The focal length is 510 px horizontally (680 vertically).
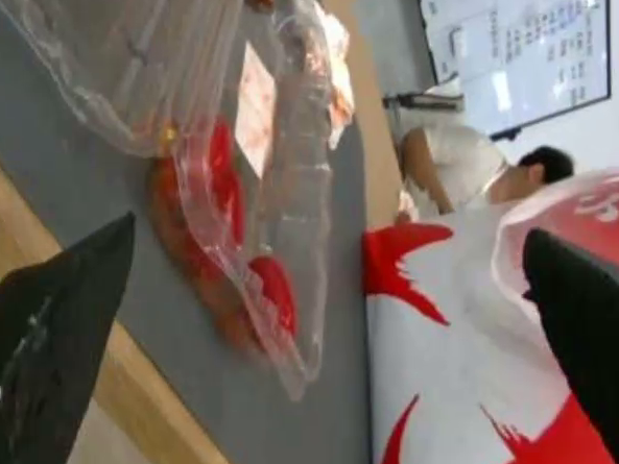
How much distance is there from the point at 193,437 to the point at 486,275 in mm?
271

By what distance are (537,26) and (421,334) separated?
3221mm

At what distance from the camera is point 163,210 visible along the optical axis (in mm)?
172

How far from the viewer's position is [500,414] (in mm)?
332

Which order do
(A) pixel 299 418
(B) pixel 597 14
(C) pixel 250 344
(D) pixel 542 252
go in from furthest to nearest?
(B) pixel 597 14 → (A) pixel 299 418 → (C) pixel 250 344 → (D) pixel 542 252

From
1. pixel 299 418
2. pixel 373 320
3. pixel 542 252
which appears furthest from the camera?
pixel 373 320

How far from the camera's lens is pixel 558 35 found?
3.160 m

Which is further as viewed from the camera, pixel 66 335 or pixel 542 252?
pixel 542 252

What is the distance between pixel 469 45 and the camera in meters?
3.399

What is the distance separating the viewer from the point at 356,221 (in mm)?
494

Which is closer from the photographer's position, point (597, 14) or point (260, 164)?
point (260, 164)

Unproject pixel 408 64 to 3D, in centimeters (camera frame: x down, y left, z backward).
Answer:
(-90.2, -70.6, -370.3)

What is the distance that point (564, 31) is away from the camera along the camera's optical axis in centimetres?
313.5

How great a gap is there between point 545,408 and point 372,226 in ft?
0.971

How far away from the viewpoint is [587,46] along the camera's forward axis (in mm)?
3140

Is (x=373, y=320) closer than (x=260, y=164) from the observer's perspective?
No

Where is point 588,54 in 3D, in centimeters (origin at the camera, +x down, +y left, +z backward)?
(-80.8, -169.2, -317.1)

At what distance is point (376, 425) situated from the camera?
1.306 feet

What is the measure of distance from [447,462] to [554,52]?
3.356 m

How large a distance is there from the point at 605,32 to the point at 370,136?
3026 millimetres

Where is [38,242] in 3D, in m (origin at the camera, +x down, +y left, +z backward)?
(0.002, 0.072, -0.131)

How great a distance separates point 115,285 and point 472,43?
3.578 m

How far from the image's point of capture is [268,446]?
9.27 inches
